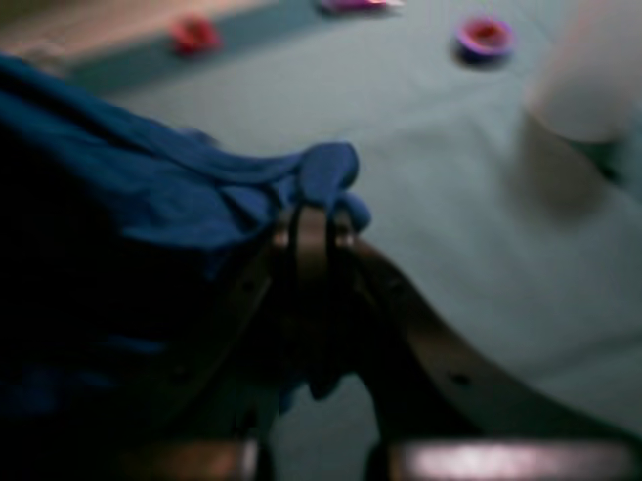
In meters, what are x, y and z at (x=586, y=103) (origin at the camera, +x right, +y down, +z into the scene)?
(0.219, -0.113, 0.300)

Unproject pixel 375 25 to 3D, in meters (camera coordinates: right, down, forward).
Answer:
(0.059, -0.233, 0.397)

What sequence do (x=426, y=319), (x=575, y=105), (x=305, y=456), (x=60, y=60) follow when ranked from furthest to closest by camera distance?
(x=60, y=60)
(x=575, y=105)
(x=305, y=456)
(x=426, y=319)

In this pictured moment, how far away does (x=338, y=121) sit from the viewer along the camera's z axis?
1.126 ft

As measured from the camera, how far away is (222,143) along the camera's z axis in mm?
347

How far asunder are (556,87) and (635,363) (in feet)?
0.728

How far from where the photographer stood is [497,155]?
1.010 ft

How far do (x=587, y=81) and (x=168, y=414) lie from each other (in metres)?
0.366

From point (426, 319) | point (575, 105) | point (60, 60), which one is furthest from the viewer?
point (60, 60)

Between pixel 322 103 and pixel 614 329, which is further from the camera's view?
pixel 322 103

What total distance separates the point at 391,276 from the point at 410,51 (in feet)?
1.189

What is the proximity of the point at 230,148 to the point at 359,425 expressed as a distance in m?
0.257

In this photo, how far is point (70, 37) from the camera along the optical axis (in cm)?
44.5

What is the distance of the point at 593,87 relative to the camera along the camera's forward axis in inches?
11.41

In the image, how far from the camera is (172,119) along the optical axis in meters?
0.370

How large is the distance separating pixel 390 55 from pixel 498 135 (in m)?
0.142

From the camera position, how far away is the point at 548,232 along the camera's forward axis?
0.896 ft

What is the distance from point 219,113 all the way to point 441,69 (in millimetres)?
224

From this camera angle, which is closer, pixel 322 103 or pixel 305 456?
pixel 305 456

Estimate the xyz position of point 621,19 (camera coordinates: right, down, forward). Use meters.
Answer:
(0.205, -0.152, 0.247)

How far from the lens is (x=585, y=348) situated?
0.773 ft

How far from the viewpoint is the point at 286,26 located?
0.413m

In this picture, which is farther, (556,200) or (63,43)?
(63,43)
